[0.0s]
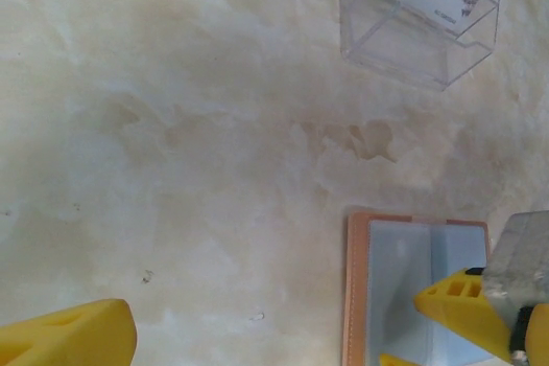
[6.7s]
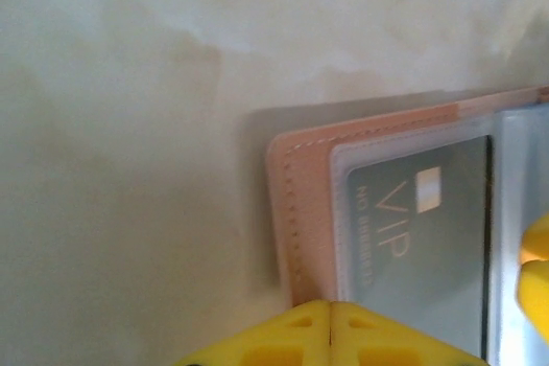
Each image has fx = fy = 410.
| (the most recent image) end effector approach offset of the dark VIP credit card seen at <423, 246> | 2 centimeters |
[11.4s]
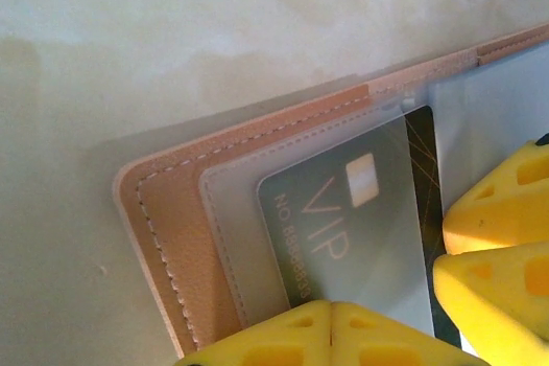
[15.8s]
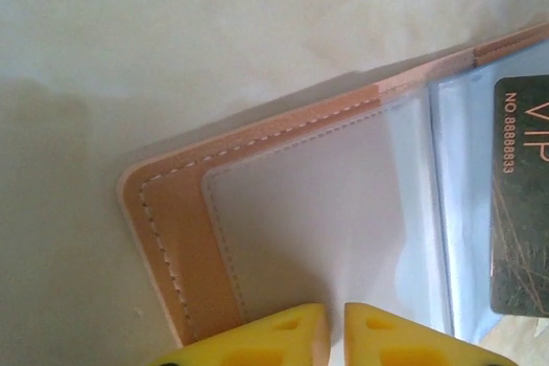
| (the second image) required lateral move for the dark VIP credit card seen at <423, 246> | right |
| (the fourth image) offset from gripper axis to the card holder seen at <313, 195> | 0 centimeters left, 3 centimeters up |
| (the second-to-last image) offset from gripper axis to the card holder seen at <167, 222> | 3 centimeters left, 3 centimeters up |
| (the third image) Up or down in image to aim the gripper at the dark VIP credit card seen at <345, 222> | up |
